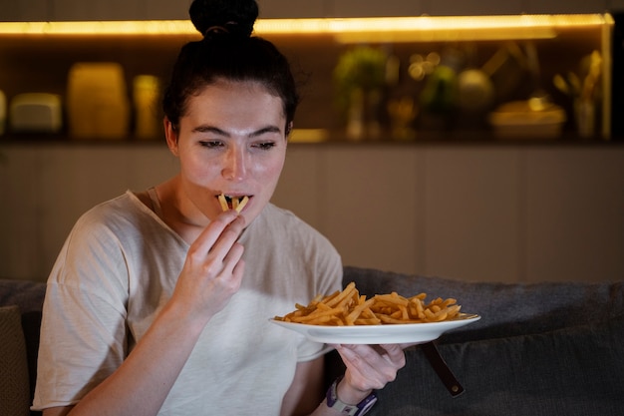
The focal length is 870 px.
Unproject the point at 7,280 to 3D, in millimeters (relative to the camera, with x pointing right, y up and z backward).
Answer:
(-664, -159, -1895)

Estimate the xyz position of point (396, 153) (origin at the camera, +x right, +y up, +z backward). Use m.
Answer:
(0.47, 0.31, -4.88)

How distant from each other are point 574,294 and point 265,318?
67cm

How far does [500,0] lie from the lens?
4.98m

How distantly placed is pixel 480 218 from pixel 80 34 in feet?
9.04

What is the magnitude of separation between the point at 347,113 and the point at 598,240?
164 cm

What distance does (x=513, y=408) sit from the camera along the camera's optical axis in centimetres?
169

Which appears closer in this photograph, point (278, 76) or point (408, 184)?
point (278, 76)

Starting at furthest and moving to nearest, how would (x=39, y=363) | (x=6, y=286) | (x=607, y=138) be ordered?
1. (x=607, y=138)
2. (x=6, y=286)
3. (x=39, y=363)

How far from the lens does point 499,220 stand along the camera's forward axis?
4.87m

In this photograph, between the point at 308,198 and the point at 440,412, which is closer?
the point at 440,412

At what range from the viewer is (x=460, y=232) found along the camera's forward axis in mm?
4891

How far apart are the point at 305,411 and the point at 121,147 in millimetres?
3588

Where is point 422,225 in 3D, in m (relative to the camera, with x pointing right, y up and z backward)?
(0.62, -0.10, -4.92)

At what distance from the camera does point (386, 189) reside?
491 cm

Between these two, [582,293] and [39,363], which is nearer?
[39,363]

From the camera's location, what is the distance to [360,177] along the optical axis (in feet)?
16.2

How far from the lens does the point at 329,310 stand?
1345 millimetres

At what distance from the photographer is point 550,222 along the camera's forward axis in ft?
15.9

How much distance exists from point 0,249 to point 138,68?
143 cm

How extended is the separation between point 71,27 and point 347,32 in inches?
68.1

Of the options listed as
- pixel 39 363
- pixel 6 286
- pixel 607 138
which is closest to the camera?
pixel 39 363

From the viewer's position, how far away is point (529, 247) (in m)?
4.87
